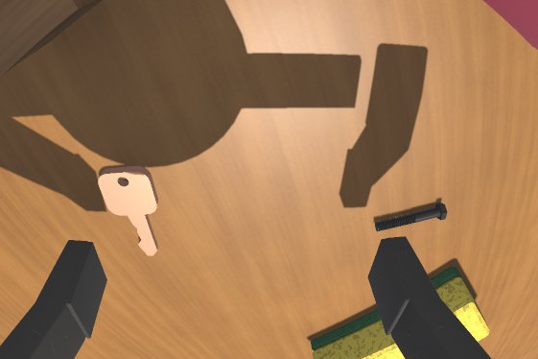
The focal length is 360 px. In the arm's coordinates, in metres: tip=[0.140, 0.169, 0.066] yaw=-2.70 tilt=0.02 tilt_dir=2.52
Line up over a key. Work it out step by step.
Key: at (131, 200)
Spot straight below the gripper: (236, 208)
Offset right in the image ≈ -0.037 m
Offset up in the image ≈ 0.006 m
Image right, in the arm's axes = (cos(yaw), sin(yaw)) = (cos(-2.70), sin(-2.70)) = (-0.904, -0.427)
Image up, in the arm's axes = (-sin(yaw), cos(yaw)) = (0.427, -0.904)
Move = offset right * image right + offset up * image up = -0.037 * (-0.904, -0.427) + 0.006 * (0.427, -0.904) = (0.036, 0.010) m
New position = tip + move = (0.140, 0.169) + (0.036, 0.010) = (0.176, 0.179) m
Distance to move = sqrt(0.036^2 + 0.010^2) = 0.037 m
Lined up to begin with (within 0.02 m)? 0.037 >= 0.02, so no
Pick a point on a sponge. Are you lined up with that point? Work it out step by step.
Sponge: at (378, 349)
Spot straight below the gripper: (236, 208)
Offset right in the image ≈ 0.068 m
Offset up in the image ≈ -0.080 m
Image right, in the arm's axes = (cos(yaw), sin(yaw)) = (cos(-2.70), sin(-2.70)) = (-0.904, -0.427)
Image up, in the arm's axes = (-sin(yaw), cos(yaw)) = (0.427, -0.904)
Move = offset right * image right + offset up * image up = 0.068 * (-0.904, -0.427) + (-0.080) * (0.427, -0.904) = (-0.096, 0.043) m
New position = tip + move = (0.140, 0.169) + (-0.096, 0.043) = (0.044, 0.212) m
Distance to move = sqrt((-0.096)^2 + 0.043^2) = 0.105 m
Lined up (within 0.02 m)? 0.105 >= 0.02, so no
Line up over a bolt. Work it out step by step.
Bolt: at (413, 217)
Spot straight below the gripper: (236, 208)
Offset right in the image ≈ 0.068 m
Offset up in the image ≈ -0.006 m
Image right, in the arm's axes = (cos(yaw), sin(yaw)) = (cos(-2.70), sin(-2.70)) = (-0.904, -0.427)
Image up, in the arm's axes = (-sin(yaw), cos(yaw)) = (0.427, -0.904)
Move = offset right * image right + offset up * image up = 0.068 * (-0.904, -0.427) + (-0.006) * (0.427, -0.904) = (-0.064, -0.024) m
New position = tip + move = (0.140, 0.169) + (-0.064, -0.024) = (0.076, 0.145) m
Distance to move = sqrt((-0.064)^2 + (-0.024)^2) = 0.068 m
Lined up to begin with (within 0.02 m)? 0.068 >= 0.02, so no
